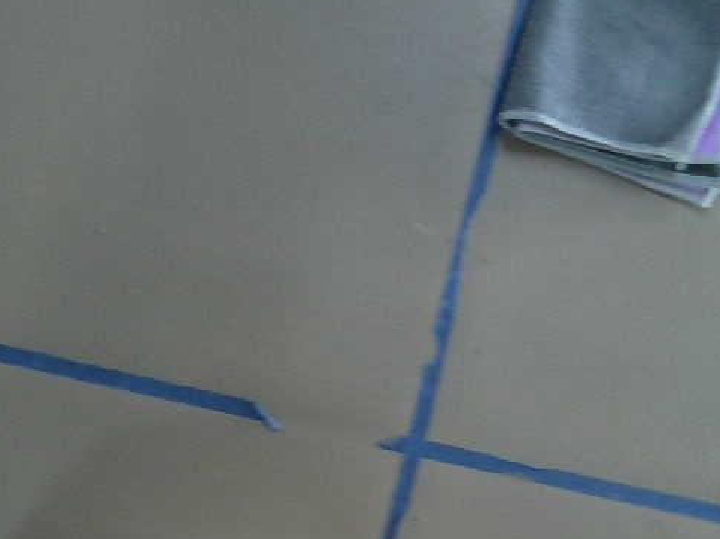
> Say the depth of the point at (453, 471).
37.3 cm.
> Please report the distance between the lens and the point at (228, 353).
37.6 cm.
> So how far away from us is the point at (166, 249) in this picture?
38.0 cm.
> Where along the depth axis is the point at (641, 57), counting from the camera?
37.7 cm.
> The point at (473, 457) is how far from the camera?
37.4 cm.
